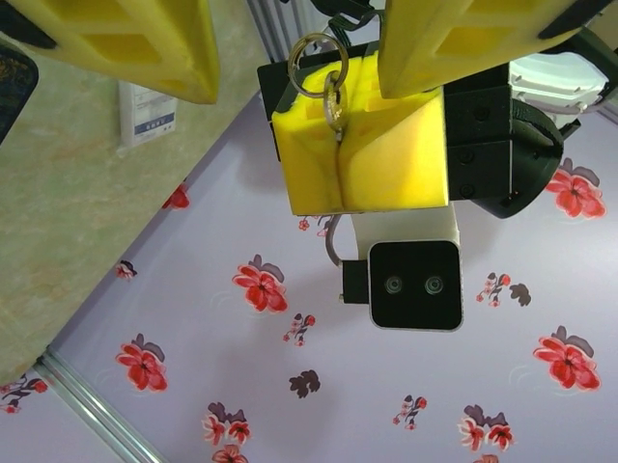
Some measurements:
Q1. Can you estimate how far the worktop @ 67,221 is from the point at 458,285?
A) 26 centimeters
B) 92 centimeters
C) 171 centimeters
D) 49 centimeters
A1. D

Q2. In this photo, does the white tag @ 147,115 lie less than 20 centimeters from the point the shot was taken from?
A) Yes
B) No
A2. B

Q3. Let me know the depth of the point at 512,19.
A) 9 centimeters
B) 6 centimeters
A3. B

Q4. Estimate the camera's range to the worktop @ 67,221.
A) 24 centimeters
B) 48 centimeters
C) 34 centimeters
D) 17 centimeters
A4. B

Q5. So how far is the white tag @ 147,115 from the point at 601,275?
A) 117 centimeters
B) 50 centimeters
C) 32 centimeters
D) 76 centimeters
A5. D

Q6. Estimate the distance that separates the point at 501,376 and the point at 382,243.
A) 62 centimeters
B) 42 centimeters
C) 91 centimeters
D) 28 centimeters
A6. A

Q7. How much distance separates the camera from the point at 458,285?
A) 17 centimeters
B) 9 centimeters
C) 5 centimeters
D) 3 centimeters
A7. A

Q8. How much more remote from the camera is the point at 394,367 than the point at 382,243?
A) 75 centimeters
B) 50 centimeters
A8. B

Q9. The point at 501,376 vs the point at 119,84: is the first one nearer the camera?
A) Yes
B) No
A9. B

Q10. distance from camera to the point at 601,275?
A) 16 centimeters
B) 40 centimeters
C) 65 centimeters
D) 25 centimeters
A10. C

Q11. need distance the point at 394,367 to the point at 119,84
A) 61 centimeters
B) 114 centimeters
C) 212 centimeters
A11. A

